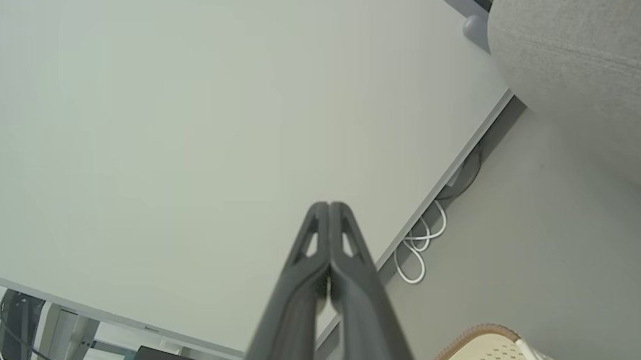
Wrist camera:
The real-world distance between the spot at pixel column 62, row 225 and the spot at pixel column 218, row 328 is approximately 43 centimeters.
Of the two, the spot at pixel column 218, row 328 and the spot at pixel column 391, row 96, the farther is the spot at pixel column 218, row 328.
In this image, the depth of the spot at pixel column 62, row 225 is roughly 71 centimeters.
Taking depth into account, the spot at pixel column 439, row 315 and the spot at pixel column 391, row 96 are 46 centimeters apart.
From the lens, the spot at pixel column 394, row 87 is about 66 centimeters away.
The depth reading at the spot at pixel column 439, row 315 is 68 centimeters.
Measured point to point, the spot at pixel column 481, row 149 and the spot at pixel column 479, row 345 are 50 centimeters apart.
